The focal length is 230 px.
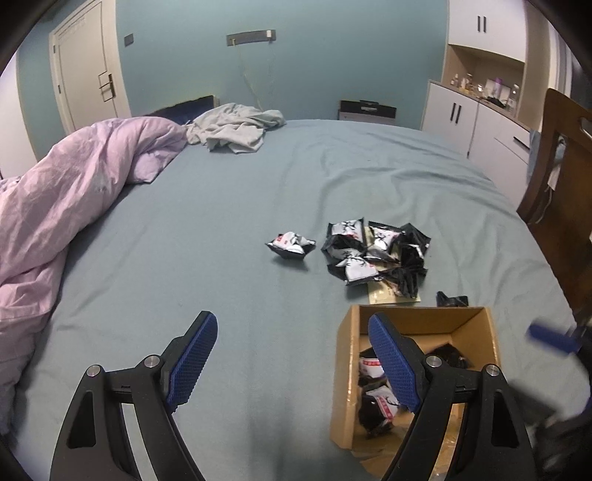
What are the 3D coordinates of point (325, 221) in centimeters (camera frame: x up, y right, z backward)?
(5.2, 5.6, -39.0)

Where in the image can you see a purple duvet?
(67, 200)

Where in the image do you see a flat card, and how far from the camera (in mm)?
(392, 294), 291 mm

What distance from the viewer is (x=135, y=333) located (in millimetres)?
253

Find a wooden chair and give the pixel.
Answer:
(562, 178)

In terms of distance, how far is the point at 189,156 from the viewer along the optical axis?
1.983ft

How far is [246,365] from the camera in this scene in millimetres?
237

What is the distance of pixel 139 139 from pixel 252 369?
0.65 metres

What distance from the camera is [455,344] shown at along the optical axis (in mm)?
230

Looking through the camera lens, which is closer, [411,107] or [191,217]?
[191,217]

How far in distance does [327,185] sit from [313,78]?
4.467 ft

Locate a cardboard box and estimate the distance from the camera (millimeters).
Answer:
(344, 374), 179 millimeters

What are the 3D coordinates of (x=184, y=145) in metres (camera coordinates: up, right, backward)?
(0.363, -0.372, -0.661)

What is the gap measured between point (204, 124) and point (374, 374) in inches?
34.48

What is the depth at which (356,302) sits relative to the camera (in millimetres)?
290

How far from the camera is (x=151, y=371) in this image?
63mm

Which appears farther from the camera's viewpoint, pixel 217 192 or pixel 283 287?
pixel 217 192

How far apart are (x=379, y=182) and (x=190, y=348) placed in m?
0.50

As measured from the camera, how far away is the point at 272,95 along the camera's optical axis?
1.38 metres

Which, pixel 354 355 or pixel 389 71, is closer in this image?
pixel 354 355

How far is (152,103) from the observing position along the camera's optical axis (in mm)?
1308
